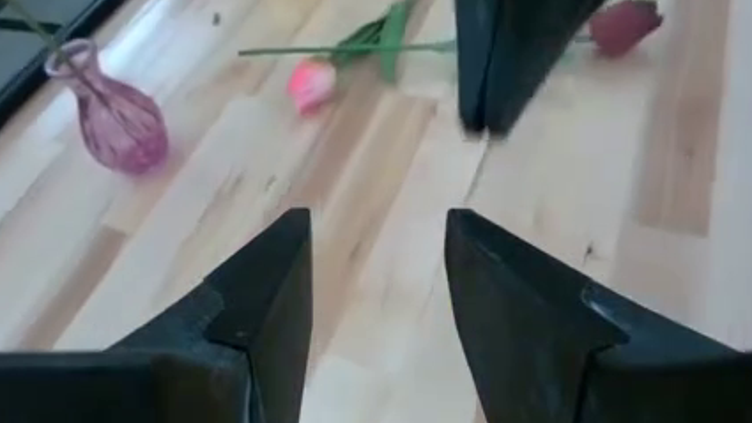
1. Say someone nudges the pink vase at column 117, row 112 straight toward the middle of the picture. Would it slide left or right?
Right
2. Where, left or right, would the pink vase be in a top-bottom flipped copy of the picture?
Left
